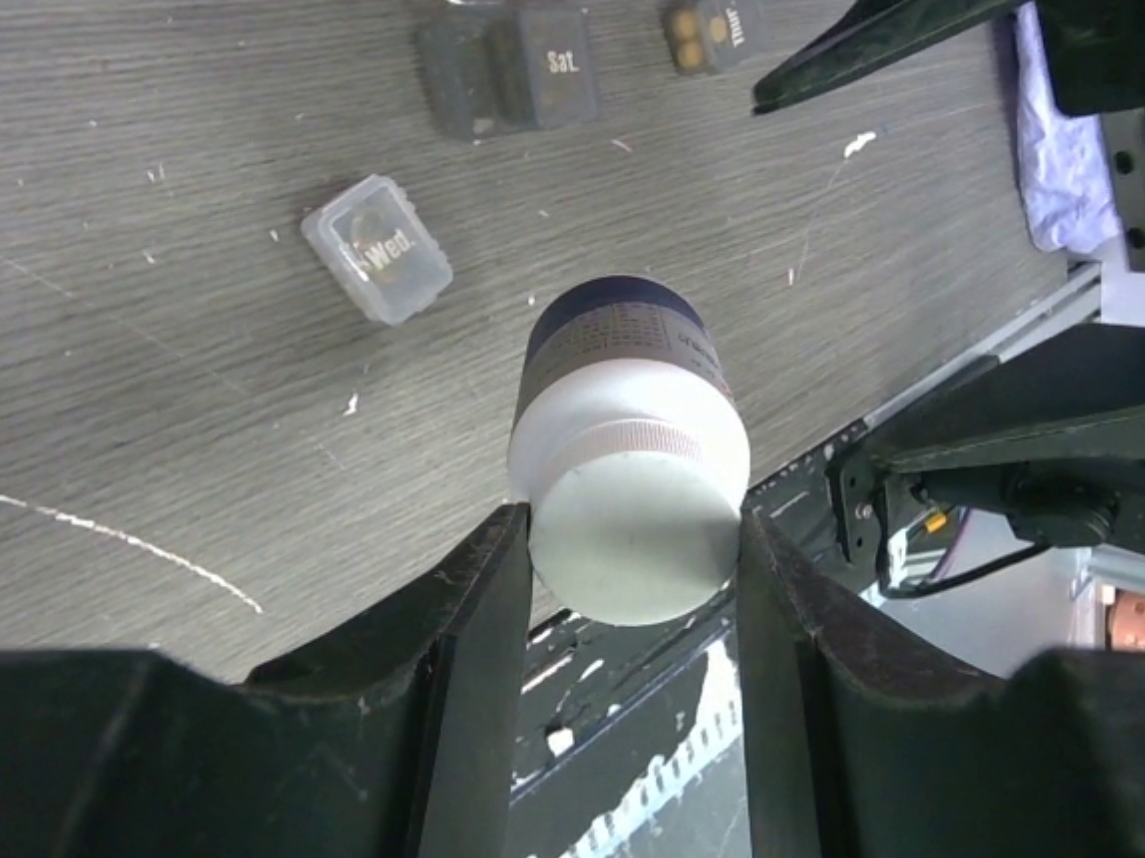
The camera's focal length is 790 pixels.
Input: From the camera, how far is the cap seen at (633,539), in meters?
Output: 0.14 meters
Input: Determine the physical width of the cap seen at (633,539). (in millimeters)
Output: 36 millimeters
